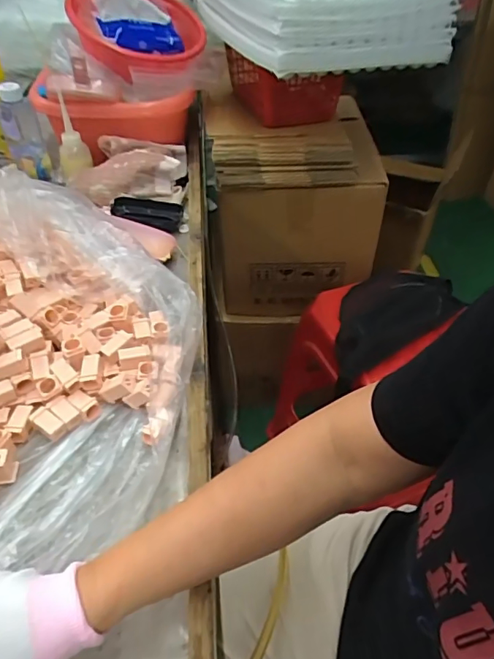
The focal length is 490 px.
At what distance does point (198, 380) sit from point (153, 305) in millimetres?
141

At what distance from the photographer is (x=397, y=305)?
32.06 inches

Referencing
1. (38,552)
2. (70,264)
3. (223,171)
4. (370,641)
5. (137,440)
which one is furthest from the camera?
(223,171)

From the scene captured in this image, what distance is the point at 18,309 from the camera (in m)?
0.59

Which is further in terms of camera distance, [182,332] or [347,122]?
[347,122]

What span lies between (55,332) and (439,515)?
473 millimetres

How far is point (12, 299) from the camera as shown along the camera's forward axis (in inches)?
23.34

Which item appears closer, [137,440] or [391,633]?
[391,633]

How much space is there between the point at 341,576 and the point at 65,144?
0.76 m

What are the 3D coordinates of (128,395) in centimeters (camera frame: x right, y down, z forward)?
(-12.8, 7.1, 54.3)

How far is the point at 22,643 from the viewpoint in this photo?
0.32 m

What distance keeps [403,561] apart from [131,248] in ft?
1.64

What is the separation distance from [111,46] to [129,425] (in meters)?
0.60

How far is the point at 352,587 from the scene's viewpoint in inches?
17.93

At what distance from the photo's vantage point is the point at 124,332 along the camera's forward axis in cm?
58.5

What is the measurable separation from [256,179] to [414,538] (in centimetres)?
67.9

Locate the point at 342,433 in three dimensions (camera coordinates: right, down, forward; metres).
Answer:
(0.073, 0.079, 0.374)

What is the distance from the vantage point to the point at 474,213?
1.81 metres

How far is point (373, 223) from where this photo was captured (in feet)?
3.08

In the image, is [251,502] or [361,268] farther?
[361,268]

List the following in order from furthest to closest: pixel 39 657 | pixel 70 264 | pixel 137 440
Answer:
pixel 70 264
pixel 137 440
pixel 39 657

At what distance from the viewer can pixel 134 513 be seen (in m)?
0.46

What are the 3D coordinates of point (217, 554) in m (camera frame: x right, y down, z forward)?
(-0.021, 0.164, 0.365)
